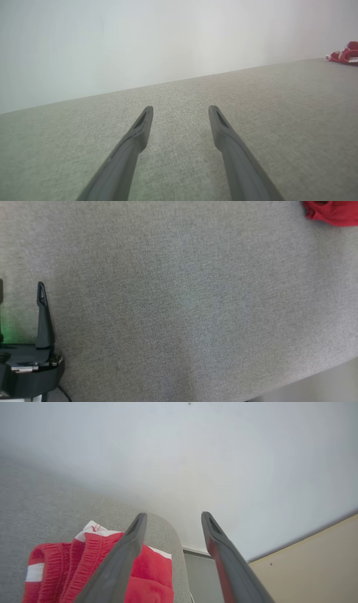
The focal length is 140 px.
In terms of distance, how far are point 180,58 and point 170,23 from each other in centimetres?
10.7

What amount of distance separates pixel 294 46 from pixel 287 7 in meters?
0.183

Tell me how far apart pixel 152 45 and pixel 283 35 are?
554 millimetres

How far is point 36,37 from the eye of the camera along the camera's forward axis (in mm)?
307

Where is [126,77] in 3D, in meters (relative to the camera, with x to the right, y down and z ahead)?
(-0.165, -0.090, 0.428)

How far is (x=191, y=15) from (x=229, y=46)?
0.184 m

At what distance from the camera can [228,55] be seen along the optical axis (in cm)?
51.6

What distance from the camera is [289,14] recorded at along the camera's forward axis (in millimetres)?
516

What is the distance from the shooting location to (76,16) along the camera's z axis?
1.035ft

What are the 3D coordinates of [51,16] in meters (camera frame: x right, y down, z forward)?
(-0.298, -0.211, 0.299)

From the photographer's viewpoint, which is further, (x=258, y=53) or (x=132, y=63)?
(x=258, y=53)

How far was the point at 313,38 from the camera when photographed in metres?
0.617

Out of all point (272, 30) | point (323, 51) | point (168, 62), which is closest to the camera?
point (168, 62)

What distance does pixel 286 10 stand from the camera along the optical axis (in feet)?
1.654

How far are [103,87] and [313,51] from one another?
3.193 feet

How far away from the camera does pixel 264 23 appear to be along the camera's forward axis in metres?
0.500

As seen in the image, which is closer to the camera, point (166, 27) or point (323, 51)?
point (166, 27)

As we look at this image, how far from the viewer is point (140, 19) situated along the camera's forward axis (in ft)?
1.200

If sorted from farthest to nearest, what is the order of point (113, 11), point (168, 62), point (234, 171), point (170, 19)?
1. point (168, 62)
2. point (170, 19)
3. point (113, 11)
4. point (234, 171)

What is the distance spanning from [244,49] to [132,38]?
0.417 m

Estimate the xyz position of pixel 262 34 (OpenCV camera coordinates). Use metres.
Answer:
(0.332, -0.284, 0.522)

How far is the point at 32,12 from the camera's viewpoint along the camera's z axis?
0.283 metres

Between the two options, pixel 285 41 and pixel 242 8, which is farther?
pixel 285 41
